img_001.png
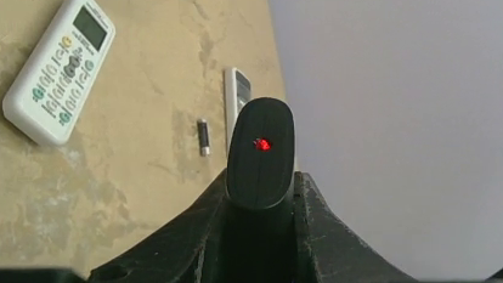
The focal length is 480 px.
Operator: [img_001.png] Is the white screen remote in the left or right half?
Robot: left
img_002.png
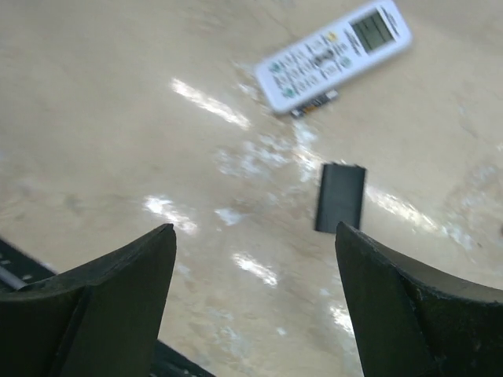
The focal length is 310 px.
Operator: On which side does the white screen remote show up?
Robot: right
